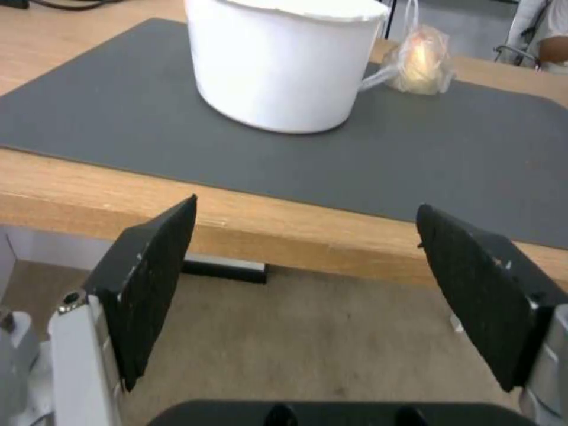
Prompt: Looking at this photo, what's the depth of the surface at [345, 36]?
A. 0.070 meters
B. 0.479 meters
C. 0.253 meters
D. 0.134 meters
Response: C

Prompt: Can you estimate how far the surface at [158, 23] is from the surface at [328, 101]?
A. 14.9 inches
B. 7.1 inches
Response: A

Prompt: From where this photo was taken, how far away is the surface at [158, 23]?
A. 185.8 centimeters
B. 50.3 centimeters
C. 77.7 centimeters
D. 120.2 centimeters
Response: B

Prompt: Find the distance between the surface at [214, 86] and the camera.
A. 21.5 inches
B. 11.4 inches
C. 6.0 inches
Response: B

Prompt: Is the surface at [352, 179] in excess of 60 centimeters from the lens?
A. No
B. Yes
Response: A

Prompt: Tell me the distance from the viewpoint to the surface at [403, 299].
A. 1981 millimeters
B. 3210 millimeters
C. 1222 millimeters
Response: C

